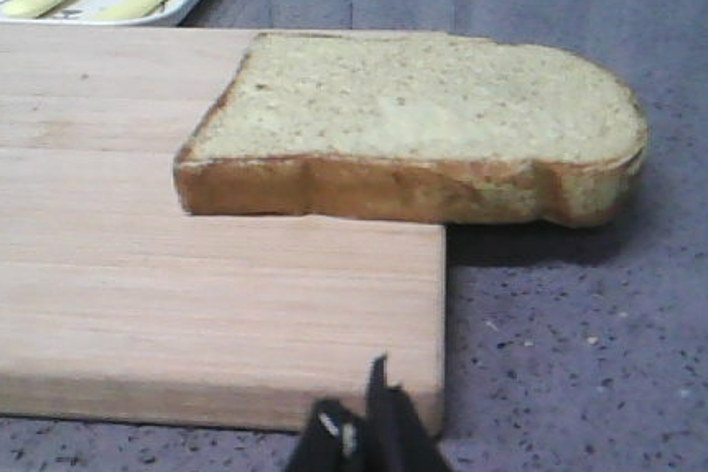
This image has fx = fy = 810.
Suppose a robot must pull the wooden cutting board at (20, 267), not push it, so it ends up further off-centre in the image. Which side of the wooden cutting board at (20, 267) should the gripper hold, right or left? Left
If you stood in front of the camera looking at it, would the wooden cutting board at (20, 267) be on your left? No
